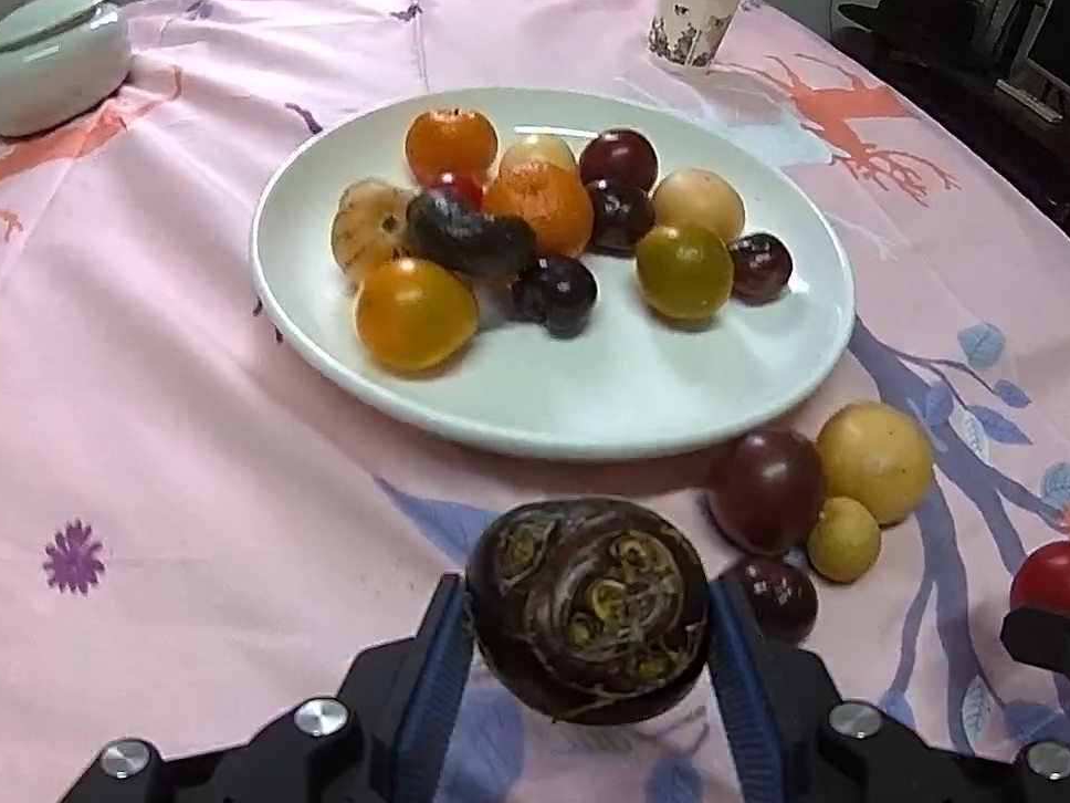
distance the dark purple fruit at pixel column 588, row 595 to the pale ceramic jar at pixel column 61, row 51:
20 inches
